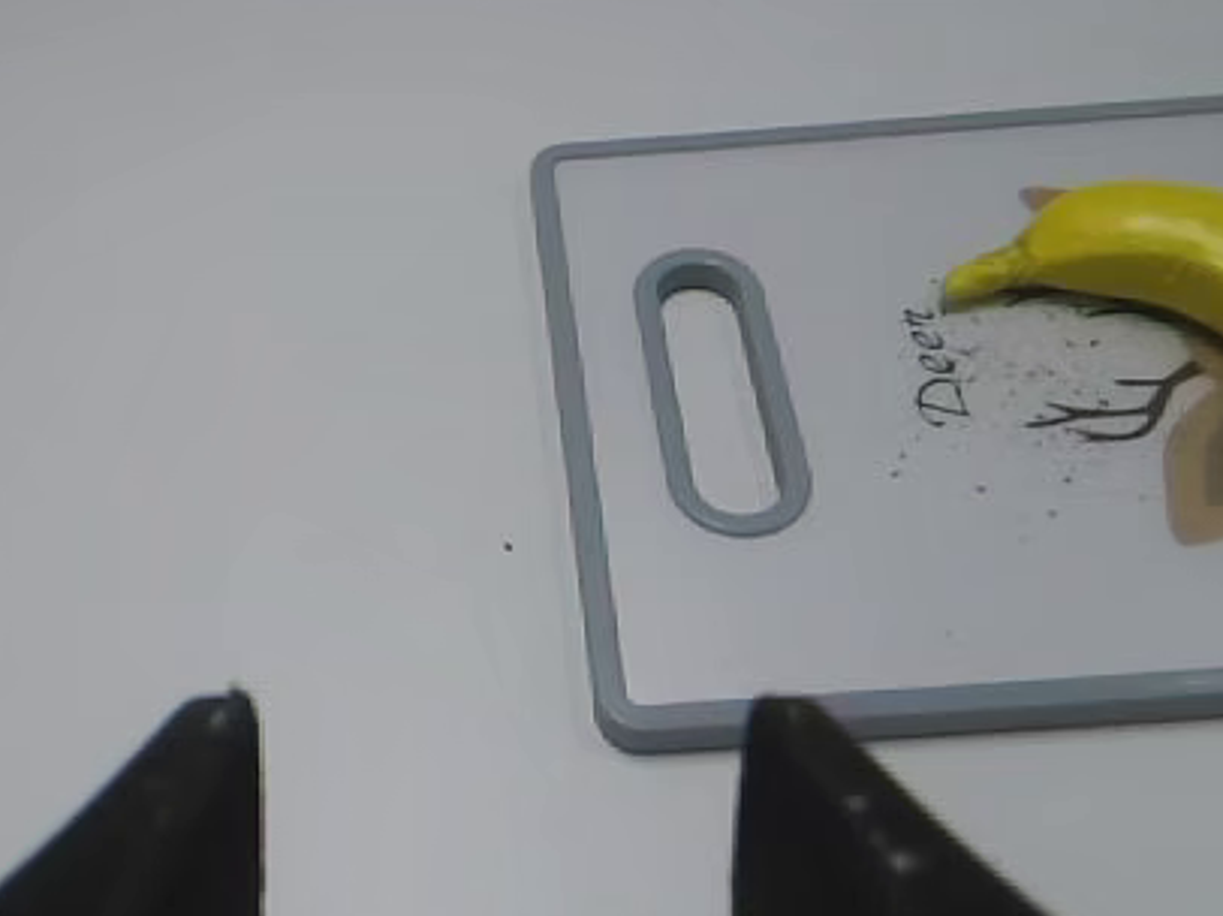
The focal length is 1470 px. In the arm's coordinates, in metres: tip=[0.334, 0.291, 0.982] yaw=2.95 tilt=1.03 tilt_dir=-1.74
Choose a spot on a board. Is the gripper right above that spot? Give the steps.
Board: pixel (603, 489)
Where the gripper would land: below the image
Gap right in the image ≈ 0.027 m
Gap up in the image ≈ 0.198 m
Image right, in the arm's axes = (cos(yaw), sin(yaw)) = (cos(2.95), sin(2.95)) = (-0.982, 0.190)
Image up, in the arm's axes = (-sin(yaw), cos(yaw)) = (-0.190, -0.982)
Move = gap right × image right + gap up × image up = 0.027 × (-0.982, 0.190) + 0.198 × (-0.190, -0.982) = (-0.064, -0.189) m
New position = tip + move = (0.334, 0.291) + (-0.064, -0.189) = (0.270, 0.102) m
Distance to move = √((-0.064)² + (-0.189)²) = 0.200 m
Lined up (within 0.02 m)? 0.200 ≥ 0.02, so no
